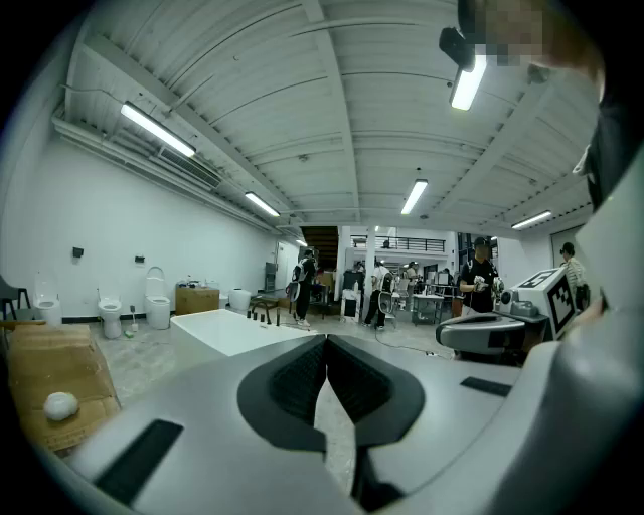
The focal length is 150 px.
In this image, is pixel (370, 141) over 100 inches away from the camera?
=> no
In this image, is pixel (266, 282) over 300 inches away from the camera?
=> no
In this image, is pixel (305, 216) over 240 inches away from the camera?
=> no
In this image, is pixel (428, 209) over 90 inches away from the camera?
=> yes
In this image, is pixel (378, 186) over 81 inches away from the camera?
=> yes
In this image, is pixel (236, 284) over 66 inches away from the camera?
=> yes
